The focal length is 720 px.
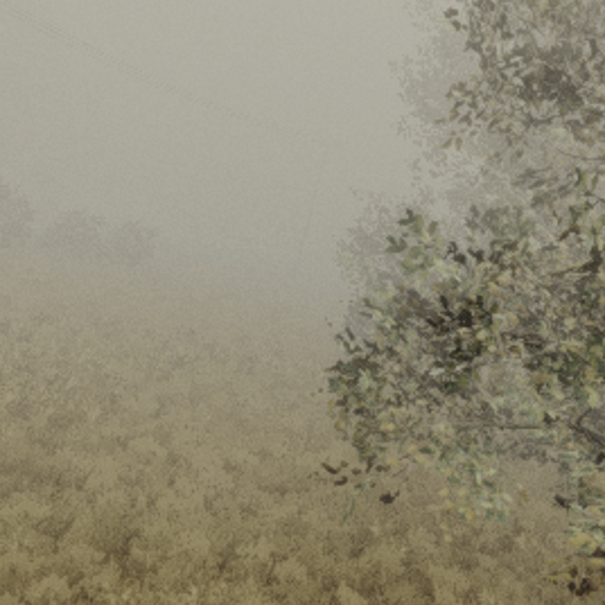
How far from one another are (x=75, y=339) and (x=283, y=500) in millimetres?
9575

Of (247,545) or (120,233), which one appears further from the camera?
(120,233)

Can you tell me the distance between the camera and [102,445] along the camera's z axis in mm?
13648

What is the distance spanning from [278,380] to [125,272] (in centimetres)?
2190

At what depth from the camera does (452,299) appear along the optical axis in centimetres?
969

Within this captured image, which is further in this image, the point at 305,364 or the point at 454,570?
the point at 305,364

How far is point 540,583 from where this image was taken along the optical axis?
11.1 m

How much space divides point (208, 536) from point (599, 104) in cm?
748

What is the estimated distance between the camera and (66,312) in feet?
80.4

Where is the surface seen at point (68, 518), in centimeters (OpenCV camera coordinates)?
(-306, 293, 1087)

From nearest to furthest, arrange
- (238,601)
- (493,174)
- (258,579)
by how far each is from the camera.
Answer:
(238,601)
(258,579)
(493,174)

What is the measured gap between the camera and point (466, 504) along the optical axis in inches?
342

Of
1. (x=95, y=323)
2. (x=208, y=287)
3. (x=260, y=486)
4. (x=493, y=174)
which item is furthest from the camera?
(x=208, y=287)

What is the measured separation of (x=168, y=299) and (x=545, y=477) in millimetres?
19831

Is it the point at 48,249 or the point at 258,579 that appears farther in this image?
the point at 48,249

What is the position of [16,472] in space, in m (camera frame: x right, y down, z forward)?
(-4.01, 2.45, 11.69)

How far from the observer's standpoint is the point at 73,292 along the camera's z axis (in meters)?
28.5

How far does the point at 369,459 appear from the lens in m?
10.1
